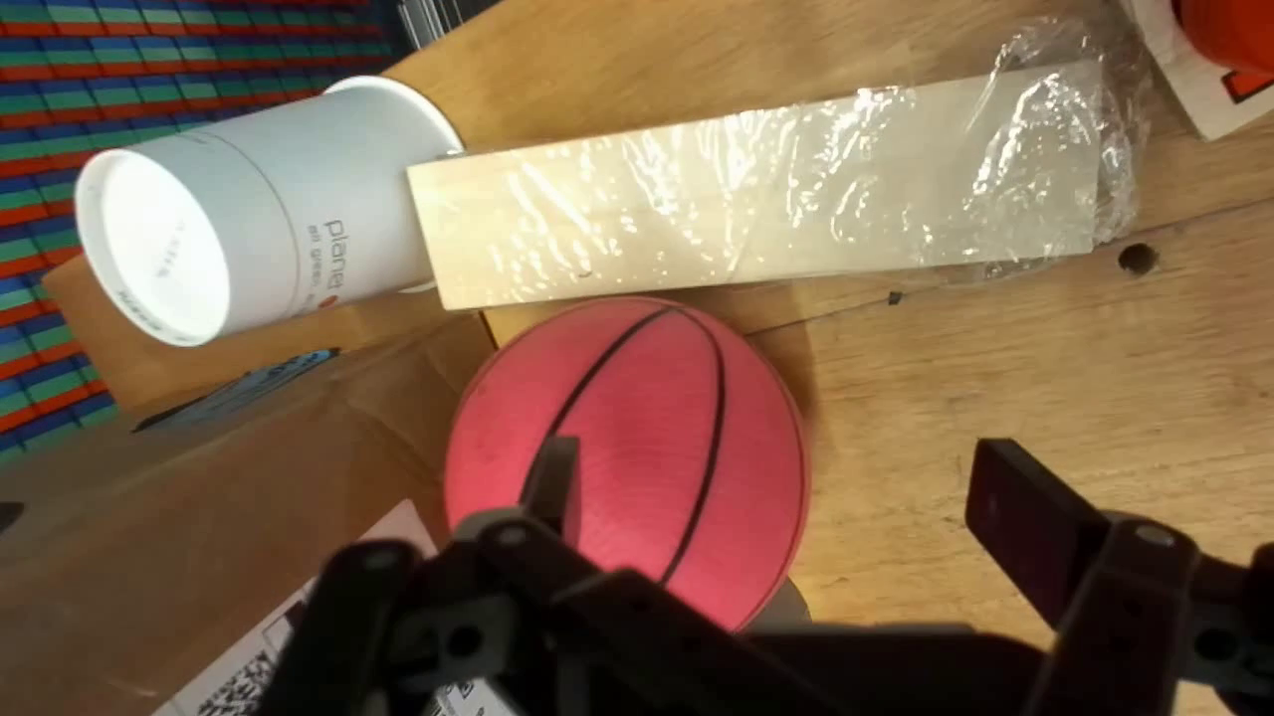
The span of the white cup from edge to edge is 64 mm.
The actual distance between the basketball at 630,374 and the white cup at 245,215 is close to 120 mm.
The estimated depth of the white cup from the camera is 211 mm.
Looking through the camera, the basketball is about 214 mm away.
